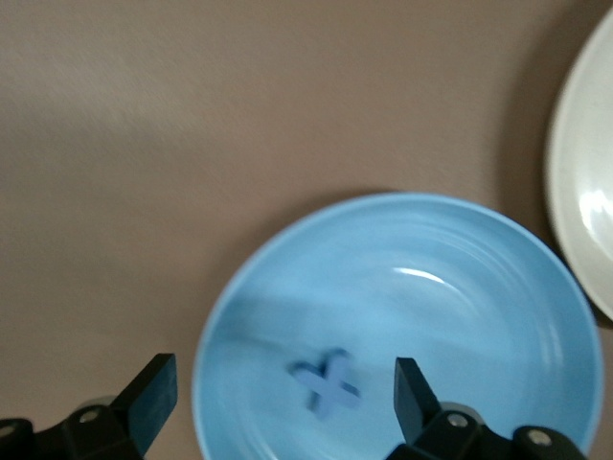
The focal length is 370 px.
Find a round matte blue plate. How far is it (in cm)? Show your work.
Position in the image: (428, 278)
Edge pixels: (207, 326), (594, 326)
Size in the image = 594 − 207 = 387 px
True size ≈ 18.2 cm
Depth = focal length × true size / size in the image = 370 × 18.2 / 387 = 17.4 cm
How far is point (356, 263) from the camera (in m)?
0.188
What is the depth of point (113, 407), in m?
0.113
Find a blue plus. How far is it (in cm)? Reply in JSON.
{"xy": [327, 383], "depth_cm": 19.6}
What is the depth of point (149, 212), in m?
0.187
